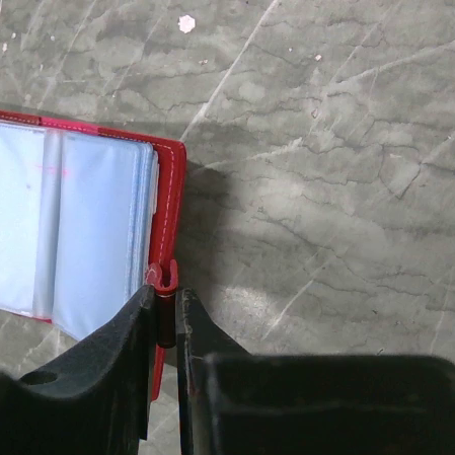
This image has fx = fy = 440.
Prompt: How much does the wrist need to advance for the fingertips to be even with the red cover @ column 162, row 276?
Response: 1.9 centimeters.

